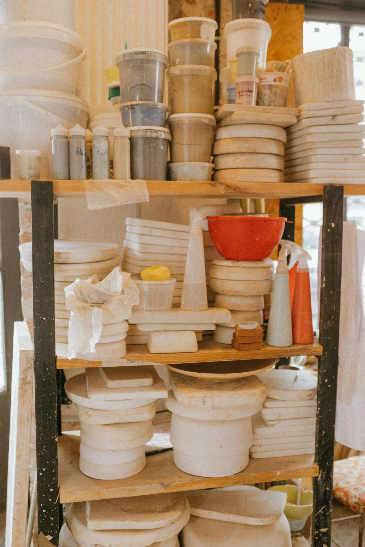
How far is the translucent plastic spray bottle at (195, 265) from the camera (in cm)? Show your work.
Edges: (194, 208), (193, 310)
Actual size ~ 36.8 cm
Apparent size = sqrt((194 - 193)**2 + (310 - 208)**2) = 102 px
Focal length ~ 460 px
Distance = focal length * actual size / apparent size = 460 * 36.8 / 102 = 166.0 cm
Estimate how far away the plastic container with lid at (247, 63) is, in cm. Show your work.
Edges: (247, 46), (247, 75)
Actual size ~ 10.2 cm
Apparent size = 75 - 46 = 29 px
Distance = focal length * actual size / apparent size = 460 * 10.2 / 29 = 161.8 cm
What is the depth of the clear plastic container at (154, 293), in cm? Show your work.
Edges: (132, 278), (175, 278)
Actual size ~ 15.1 cm
Apparent size = 175 - 132 = 43 px
Distance = focal length * actual size / apparent size = 460 * 15.1 / 43 = 161.5 cm
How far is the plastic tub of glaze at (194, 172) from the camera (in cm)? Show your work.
Edges: (169, 171), (213, 171)
Actual size ~ 15.4 cm
Apparent size = 213 - 169 = 44 px
Distance = focal length * actual size / apparent size = 460 * 15.4 / 44 = 161.0 cm
